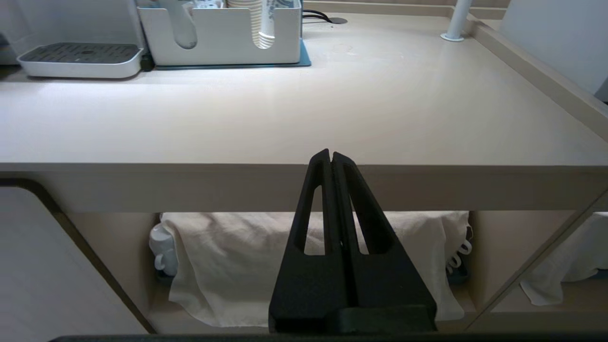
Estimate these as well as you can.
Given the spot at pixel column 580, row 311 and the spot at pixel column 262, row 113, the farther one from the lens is the spot at pixel column 580, row 311.
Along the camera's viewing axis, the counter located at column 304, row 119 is 19 inches out.
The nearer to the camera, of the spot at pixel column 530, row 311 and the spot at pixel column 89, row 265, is the spot at pixel column 89, row 265.
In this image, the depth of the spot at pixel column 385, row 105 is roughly 20 inches.
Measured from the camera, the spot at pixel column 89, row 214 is 20 inches away.
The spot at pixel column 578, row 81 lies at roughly 21 inches from the camera.
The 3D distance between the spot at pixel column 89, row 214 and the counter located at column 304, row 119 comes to 15 inches.
